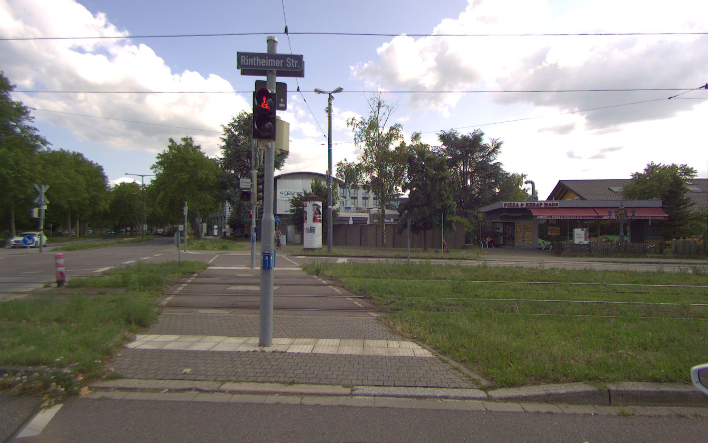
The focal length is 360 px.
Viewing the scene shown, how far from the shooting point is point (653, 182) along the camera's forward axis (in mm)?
28838

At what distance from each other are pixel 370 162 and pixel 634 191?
22.1 metres

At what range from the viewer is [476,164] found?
182 feet

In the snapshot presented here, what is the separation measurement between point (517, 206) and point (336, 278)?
83.9 ft

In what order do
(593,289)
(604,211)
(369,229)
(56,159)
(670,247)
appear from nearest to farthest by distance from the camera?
1. (593,289)
2. (670,247)
3. (604,211)
4. (369,229)
5. (56,159)

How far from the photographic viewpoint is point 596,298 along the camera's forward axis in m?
7.91

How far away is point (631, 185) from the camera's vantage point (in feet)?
100

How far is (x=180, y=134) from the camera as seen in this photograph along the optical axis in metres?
44.1

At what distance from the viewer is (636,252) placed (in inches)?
994

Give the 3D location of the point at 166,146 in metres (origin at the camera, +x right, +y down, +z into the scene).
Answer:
(-23.18, -9.13, 44.31)

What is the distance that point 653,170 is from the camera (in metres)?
29.2

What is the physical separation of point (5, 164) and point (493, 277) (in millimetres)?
47376

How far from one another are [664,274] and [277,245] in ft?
87.5

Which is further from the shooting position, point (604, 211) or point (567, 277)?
point (604, 211)

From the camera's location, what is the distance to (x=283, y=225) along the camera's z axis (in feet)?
158

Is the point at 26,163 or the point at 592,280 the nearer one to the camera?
the point at 592,280

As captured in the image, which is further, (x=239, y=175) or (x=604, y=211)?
(x=239, y=175)

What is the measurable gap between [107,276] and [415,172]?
22.5 meters

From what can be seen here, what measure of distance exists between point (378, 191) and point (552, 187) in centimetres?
2345

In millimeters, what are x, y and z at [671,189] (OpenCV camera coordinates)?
(24709, -2570, 28504)

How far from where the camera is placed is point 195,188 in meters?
44.0

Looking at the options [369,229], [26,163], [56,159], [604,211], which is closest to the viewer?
[604,211]

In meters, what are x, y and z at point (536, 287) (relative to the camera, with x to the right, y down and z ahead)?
(4.67, 1.57, 9.41)
